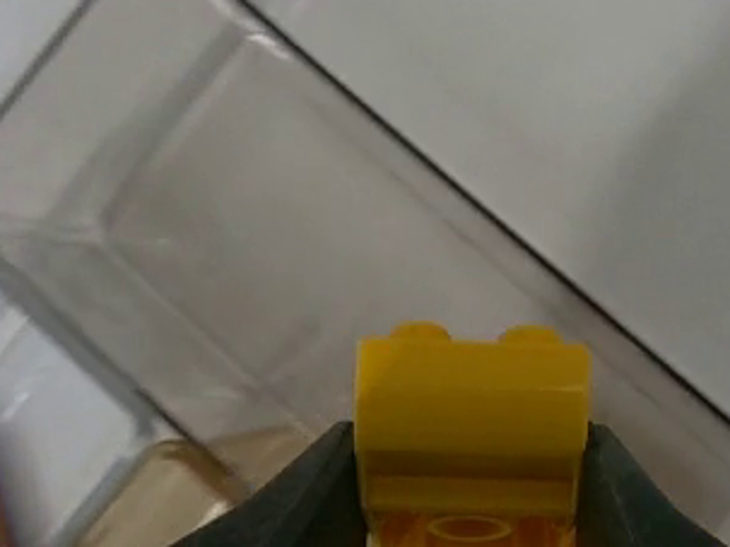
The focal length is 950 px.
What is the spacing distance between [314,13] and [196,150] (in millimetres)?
49

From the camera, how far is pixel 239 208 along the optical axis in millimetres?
265

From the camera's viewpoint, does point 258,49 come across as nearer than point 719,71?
No

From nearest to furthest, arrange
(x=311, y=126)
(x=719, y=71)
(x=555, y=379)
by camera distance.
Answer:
(x=555, y=379) → (x=719, y=71) → (x=311, y=126)

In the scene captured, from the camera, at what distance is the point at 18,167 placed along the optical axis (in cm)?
28.4

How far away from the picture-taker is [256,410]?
10.27 inches

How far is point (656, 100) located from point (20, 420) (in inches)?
7.70

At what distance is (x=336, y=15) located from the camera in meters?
0.261

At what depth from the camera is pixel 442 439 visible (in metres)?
0.127

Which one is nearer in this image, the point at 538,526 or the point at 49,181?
the point at 538,526

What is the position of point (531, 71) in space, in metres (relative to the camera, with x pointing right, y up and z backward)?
(0.044, 0.053, -0.246)

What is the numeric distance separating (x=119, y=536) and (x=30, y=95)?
5.45 inches

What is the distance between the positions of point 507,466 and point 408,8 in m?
0.161

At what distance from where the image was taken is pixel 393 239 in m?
0.253

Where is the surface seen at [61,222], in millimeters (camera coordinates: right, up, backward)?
(-83, 14, -279)

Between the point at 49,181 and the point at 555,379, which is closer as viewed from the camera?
the point at 555,379

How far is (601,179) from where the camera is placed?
24.0cm

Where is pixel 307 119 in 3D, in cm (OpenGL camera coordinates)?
(-1.5, 4.1, -26.1)

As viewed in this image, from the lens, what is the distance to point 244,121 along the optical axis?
0.266 metres

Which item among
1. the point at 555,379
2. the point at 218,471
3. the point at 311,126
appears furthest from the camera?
the point at 311,126

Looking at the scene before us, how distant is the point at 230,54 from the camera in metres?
0.268

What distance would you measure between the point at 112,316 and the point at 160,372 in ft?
0.068

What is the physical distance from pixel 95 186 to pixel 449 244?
10.1 centimetres
